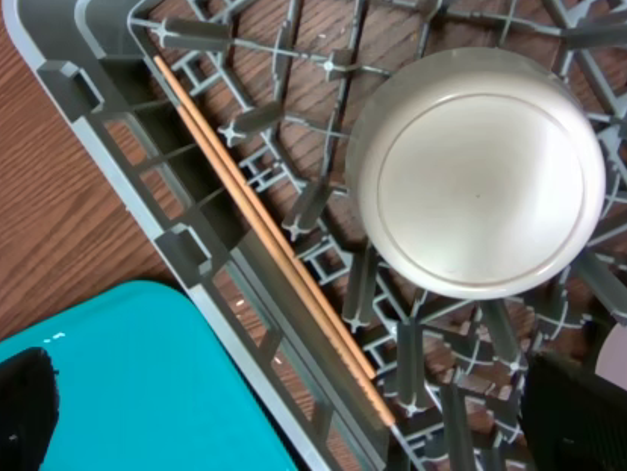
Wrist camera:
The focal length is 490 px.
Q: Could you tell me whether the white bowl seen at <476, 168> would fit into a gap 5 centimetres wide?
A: No.
